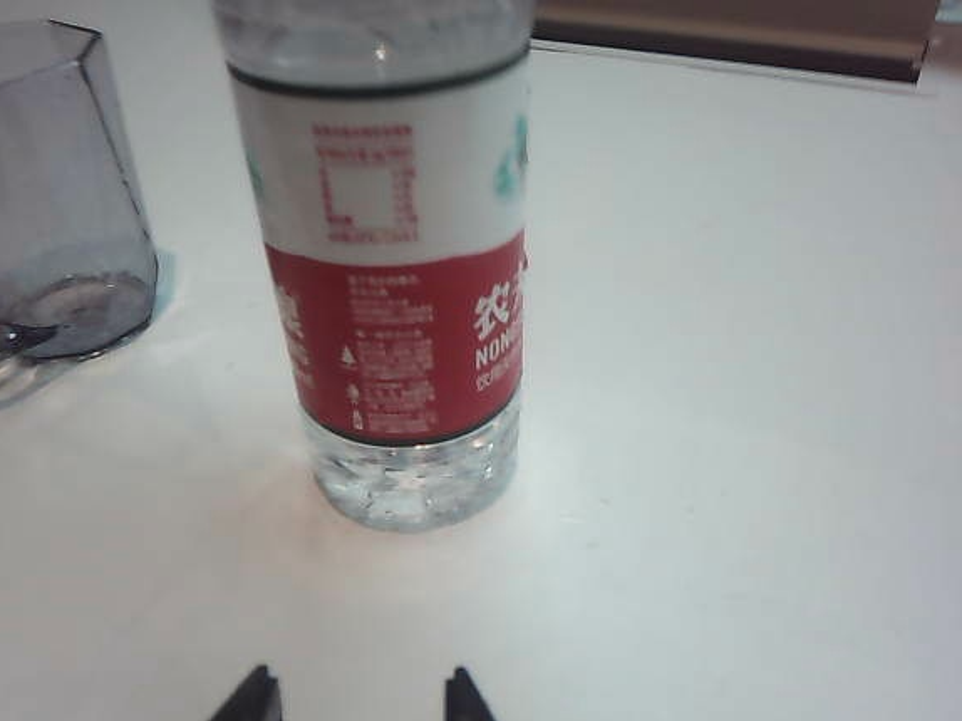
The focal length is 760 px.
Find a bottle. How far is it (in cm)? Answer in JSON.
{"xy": [382, 108], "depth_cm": 13.9}
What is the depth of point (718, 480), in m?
0.226
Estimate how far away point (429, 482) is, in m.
0.202
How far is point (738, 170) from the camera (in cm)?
38.7
